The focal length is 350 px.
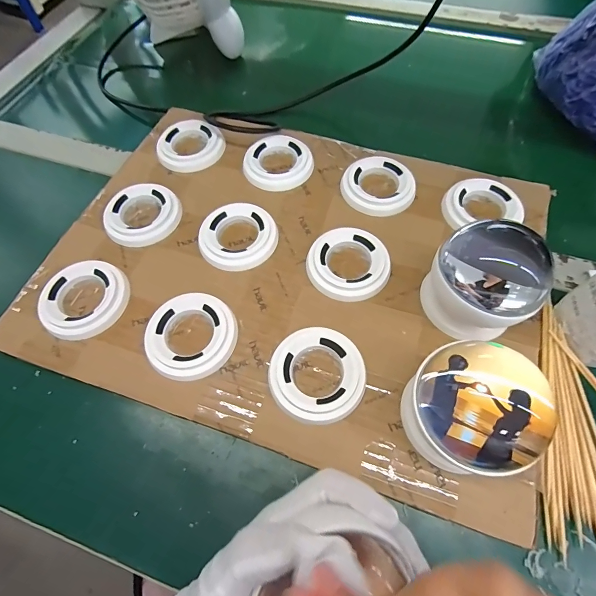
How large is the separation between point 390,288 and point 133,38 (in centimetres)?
87.8

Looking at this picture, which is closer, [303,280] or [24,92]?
[303,280]

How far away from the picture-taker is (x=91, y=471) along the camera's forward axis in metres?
0.255

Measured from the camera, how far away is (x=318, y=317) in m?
0.293

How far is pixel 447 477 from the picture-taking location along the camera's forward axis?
23.7 centimetres

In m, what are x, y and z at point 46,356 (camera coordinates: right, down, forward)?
(-0.200, 0.047, 0.281)

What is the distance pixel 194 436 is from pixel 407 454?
0.154 m

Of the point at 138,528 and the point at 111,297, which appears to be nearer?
the point at 138,528

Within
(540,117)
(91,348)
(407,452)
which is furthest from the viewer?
(540,117)

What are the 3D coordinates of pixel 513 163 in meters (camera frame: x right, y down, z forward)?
(0.306, -0.191, 0.503)

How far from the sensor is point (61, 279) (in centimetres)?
30.2

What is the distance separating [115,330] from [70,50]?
66.6 centimetres

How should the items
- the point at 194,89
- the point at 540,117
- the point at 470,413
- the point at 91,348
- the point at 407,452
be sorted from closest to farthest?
the point at 470,413 < the point at 407,452 < the point at 91,348 < the point at 540,117 < the point at 194,89

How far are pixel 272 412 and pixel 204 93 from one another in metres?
0.536

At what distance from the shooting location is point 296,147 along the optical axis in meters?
0.371

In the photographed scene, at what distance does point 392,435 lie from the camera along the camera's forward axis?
25.0 centimetres

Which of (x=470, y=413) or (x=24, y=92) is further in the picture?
(x=24, y=92)

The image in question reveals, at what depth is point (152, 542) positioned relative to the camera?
232 mm

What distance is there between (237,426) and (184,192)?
0.235m

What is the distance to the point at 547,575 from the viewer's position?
219 mm

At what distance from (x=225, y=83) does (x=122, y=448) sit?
1.781ft

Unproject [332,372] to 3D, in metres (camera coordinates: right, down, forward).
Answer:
(0.027, 0.057, 0.273)

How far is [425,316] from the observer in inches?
11.49
